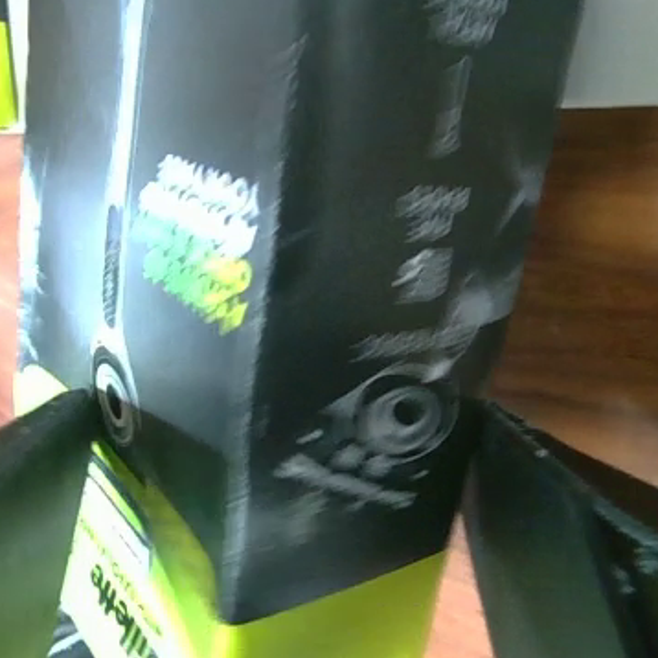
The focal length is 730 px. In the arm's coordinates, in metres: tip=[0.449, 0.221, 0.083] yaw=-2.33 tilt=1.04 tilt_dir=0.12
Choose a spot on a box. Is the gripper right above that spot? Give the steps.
Box: at (298, 70)
Spot straight below the gripper: (267, 407)
Error right in the image ≈ 0.036 m
Error up in the image ≈ 0.063 m
Image right, in the arm's axes = (cos(yaw), sin(yaw)) = (cos(-2.33), sin(-2.33)) = (-0.688, -0.725)
Image up, in the arm's axes = (-sin(yaw), cos(yaw)) = (0.725, -0.688)
Move = error right × image right + error up × image up = 0.036 × (-0.688, -0.725) + 0.063 × (0.725, -0.688) = (0.021, -0.069) m
New position = tip + move = (0.449, 0.221) + (0.021, -0.069) = (0.470, 0.152) m
Distance to move = √(0.021² + (-0.069)²) = 0.072 m
Lined up (within 0.02 m)? 0.072 ≥ 0.02, so no
